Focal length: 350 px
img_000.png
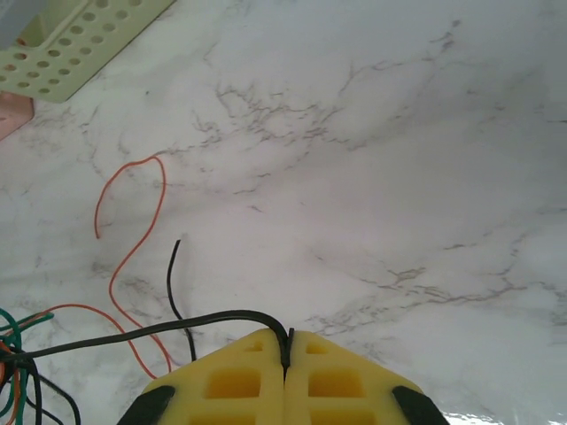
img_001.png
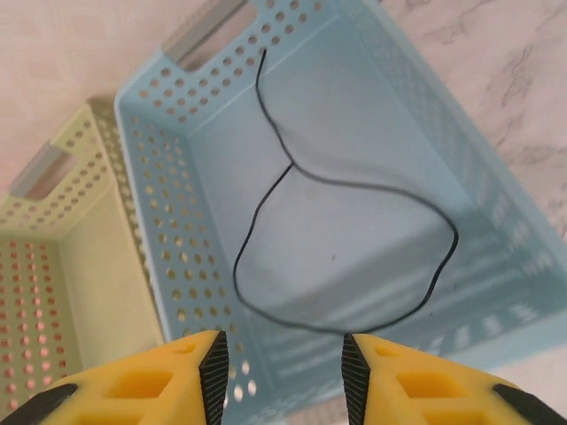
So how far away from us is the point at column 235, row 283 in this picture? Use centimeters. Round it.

about 30 cm

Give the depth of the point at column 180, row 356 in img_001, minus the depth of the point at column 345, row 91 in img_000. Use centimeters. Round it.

-12 cm

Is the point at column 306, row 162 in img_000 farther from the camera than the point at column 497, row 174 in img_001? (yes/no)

yes

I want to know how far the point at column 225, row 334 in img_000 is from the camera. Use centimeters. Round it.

about 23 cm

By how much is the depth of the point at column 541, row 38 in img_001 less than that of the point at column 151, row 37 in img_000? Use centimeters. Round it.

4 cm

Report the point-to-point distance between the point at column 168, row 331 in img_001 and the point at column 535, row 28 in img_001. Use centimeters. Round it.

about 31 cm

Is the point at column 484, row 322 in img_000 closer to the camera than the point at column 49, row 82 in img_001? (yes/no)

yes

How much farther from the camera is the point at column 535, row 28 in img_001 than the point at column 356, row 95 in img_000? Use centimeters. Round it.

4 cm

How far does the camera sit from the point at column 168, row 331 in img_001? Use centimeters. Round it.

about 22 cm

